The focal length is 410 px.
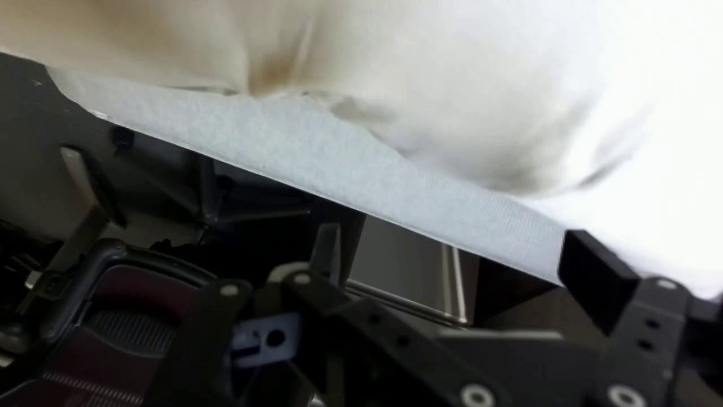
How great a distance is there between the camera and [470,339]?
0.305 ft

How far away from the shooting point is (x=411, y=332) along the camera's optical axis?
88mm

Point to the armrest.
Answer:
(78,175)

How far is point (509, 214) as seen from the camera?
365 mm

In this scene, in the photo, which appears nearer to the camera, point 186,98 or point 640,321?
point 640,321

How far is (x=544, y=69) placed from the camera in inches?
9.63

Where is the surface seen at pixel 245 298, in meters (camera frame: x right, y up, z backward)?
(-0.031, -0.024, -0.106)

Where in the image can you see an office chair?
(132, 339)

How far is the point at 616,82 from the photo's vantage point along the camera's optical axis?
25.1 cm

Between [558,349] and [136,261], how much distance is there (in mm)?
1333

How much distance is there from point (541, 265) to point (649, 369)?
0.371 m

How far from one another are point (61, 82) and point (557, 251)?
18.88 inches

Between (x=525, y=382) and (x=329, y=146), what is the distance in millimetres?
279

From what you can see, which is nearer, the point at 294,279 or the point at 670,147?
the point at 294,279

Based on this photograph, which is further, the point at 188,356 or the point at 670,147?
the point at 670,147

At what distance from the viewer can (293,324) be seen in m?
0.114

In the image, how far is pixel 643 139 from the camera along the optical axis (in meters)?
0.278

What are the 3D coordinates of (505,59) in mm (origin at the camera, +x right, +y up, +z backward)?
(82, 85, -242)

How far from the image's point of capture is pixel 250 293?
11.0 cm
